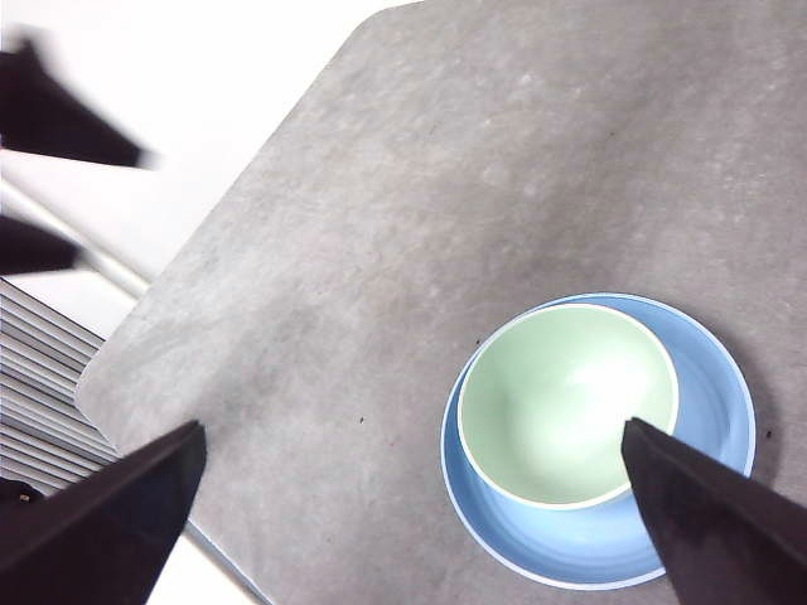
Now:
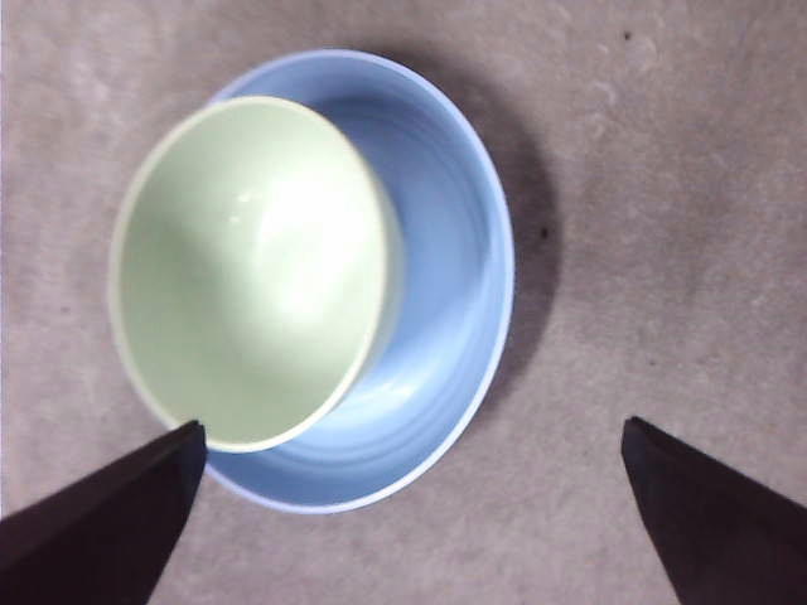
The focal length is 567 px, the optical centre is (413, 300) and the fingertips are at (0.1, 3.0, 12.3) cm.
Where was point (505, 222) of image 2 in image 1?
[751, 410]
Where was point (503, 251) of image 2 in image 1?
[746, 430]
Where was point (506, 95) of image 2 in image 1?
[745, 345]
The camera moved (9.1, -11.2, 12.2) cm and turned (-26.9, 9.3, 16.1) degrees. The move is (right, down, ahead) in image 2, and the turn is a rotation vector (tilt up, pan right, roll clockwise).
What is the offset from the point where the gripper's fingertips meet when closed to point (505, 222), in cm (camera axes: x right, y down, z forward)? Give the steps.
Same point in image 1: (751, 410)
Lens distortion: small
Without the rotation = (751, 410) rotated by (26.9, -9.3, -16.1) degrees = (630, 58)
Parallax in y = 58 - 222 = -164 px
Pixels from centre = 58 - 300 = -242 px
Depth = (focal length * move down - pixels from centre * move ahead) / parallax = (567 * (-11.2) - (-242) * 12.2) / (-164) = (-6350.4 - (-2952.4)) / (-164) = -3398 / (-164) = 20.7 cm
Right of the camera = (x - centre x) * depth / focal length = (505 - 413) * 20.7 / 567 = 3.4 cm
Down from the camera = (y - centre y) * depth / focal length = (222 - 300) * 20.7 / 567 = -2.8 cm
Offset = (right, down, depth) - fingertips = (3.4, -2.8, 20.7) - (0.1, 3.0, 12.3) = (3.3, -5.8, 8.4) cm
Between the fingers? no
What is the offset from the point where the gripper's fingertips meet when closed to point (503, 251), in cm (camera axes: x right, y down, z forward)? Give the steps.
Same point in image 1: (746, 430)
Lens distortion: small
Without the rotation = (746, 430) rotated by (26.9, -9.3, -16.1) degrees = (627, 79)
Parallax in y = 79 - 251 = -172 px
Pixels from centre = 79 - 300 = -221 px
Depth = (focal length * move down - pixels from centre * move ahead) / parallax = (567 * (-11.2) - (-221) * 12.2) / (-172) = (-6350.4 - (-2696.2)) / (-172) = -3654.2 / (-172) = 21.2 cm
Right of the camera = (x - centre x) * depth / focal length = (503 - 413) * 21.2 / 567 = 3.4 cm
Down from the camera = (y - centre y) * depth / focal length = (251 - 300) * 21.2 / 567 = -1.8 cm
Offset = (right, down, depth) - fingertips = (3.4, -1.8, 21.2) - (0.1, 3.0, 12.3) = (3.3, -4.8, 8.9) cm
Between the fingers? no
